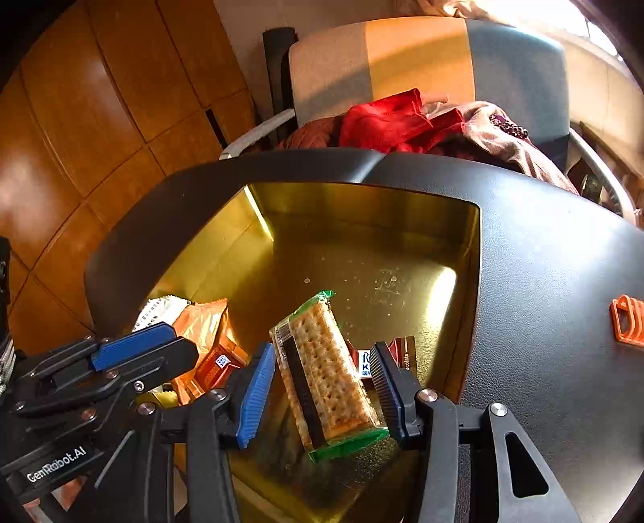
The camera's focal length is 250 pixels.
Prompt: Please give distance of point [248, 457] from point [141, 120]. Use millimetres.
Response: 1267 mm

Prompt: How far would I have to move to get from point [410, 219] to point [448, 435] in a straight line in millimetres?
Response: 208 mm

Prompt: how much further back is point [208, 186] compared to point [248, 457]
Use millimetres.
Response: 363 mm

Prompt: quick q: point [405, 295] under 100 mm from the cam? Reply YES or NO.
Response: NO

Prompt: Give me the range from the camera to point [448, 435]. Use millimetres.
Response: 55 mm

Prompt: Given point [410, 219] and point [141, 120], return the one closer to the camera.
Response: point [410, 219]

